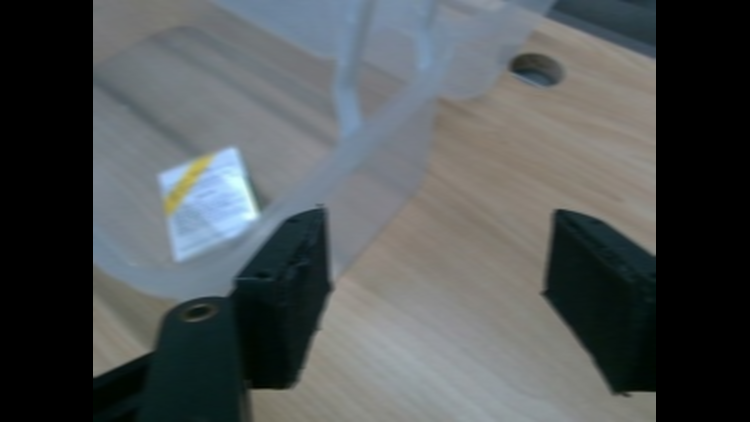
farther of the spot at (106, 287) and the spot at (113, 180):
The spot at (113, 180)
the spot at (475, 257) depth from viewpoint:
24 cm
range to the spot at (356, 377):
20 cm
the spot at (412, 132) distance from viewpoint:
24 cm
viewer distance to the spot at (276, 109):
32 cm
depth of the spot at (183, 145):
30 cm
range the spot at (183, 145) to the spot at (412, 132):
18 cm
